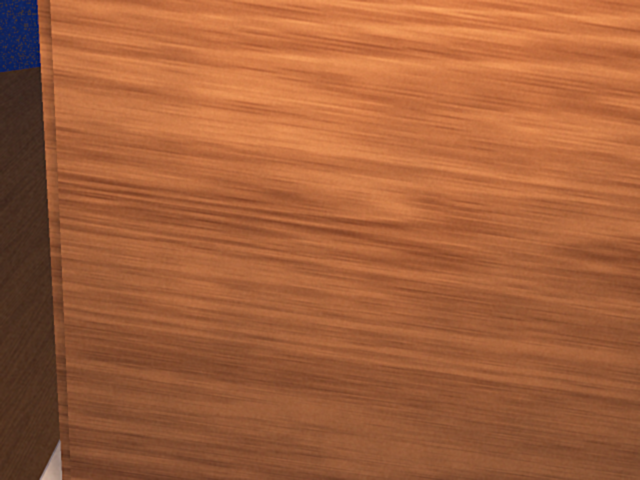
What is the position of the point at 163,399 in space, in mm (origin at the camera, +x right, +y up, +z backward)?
(-100, -102, -487)

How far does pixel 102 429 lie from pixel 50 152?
195 millimetres

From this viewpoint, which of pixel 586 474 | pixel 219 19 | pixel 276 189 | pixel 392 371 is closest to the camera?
pixel 219 19

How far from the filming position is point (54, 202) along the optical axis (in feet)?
1.394

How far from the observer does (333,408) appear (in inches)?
18.94

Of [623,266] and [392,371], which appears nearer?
[623,266]

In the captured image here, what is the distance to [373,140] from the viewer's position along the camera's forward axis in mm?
391

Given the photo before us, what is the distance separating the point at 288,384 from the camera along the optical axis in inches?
18.66

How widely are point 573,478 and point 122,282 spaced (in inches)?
12.33

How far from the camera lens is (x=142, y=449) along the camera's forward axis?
1.672ft

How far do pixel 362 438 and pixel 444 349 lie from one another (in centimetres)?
8.7

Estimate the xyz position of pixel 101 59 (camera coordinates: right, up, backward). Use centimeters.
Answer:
(-10.8, 9.0, -37.9)

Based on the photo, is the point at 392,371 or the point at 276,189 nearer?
the point at 276,189

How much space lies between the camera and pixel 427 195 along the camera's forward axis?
0.404 meters

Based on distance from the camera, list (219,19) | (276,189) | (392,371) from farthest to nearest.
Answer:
(392,371)
(276,189)
(219,19)

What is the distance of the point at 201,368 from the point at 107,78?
0.186m

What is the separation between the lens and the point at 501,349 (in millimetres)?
450

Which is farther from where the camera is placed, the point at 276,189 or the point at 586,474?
the point at 586,474

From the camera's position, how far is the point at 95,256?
437 millimetres

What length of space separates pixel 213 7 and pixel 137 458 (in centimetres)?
30.7

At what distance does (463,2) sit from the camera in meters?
0.355

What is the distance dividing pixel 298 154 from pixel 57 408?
1.331 metres

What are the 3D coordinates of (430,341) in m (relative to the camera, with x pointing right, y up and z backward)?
(0.065, -0.060, -0.451)
